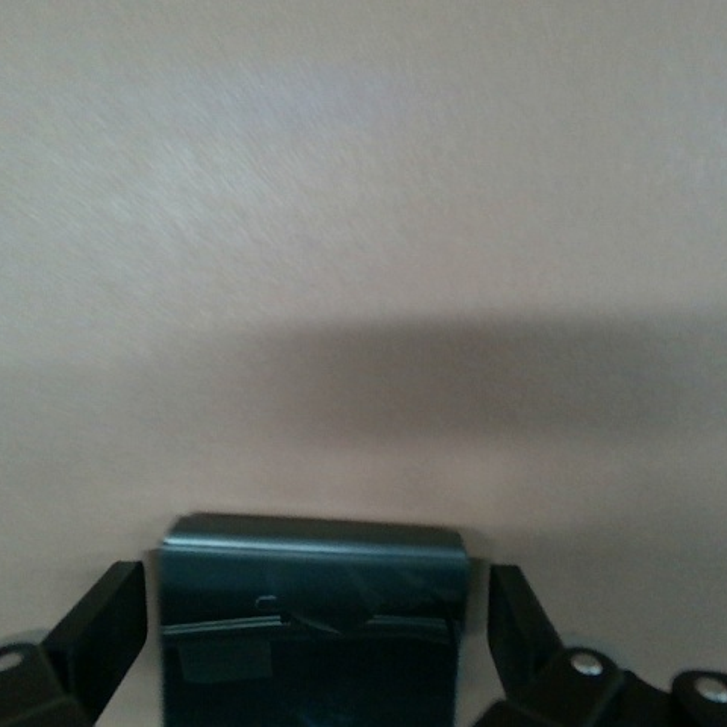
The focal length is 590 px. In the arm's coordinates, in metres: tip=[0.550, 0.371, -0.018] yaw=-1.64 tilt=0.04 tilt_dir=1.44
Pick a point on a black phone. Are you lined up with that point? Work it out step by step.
Black phone: at (312, 606)
Spot straight below the gripper: (322, 579)
Gap right in the picture ≈ 0.001 m
Gap up in the picture ≈ 0.008 m (measured in the arm's xy plane; from this camera angle, the point appears below the landing spot)
Picture right, in the arm's axes = (cos(yaw), sin(yaw)) = (cos(-1.64), sin(-1.64)) = (-0.069, -0.998)
Picture up, in the arm's axes = (-sin(yaw), cos(yaw)) = (0.998, -0.069)
Move = gap right × picture right + gap up × picture up = 0.001 × (-0.069, -0.998) + 0.008 × (0.998, -0.069) = (0.008, -0.002) m
Target = tip + move = (0.550, 0.371) + (0.008, -0.002) = (0.558, 0.369) m
Distance to move = √(0.008² + (-0.002)²) = 0.008 m
Lined up (within 0.02 m)? 0.008 < 0.02, so yes
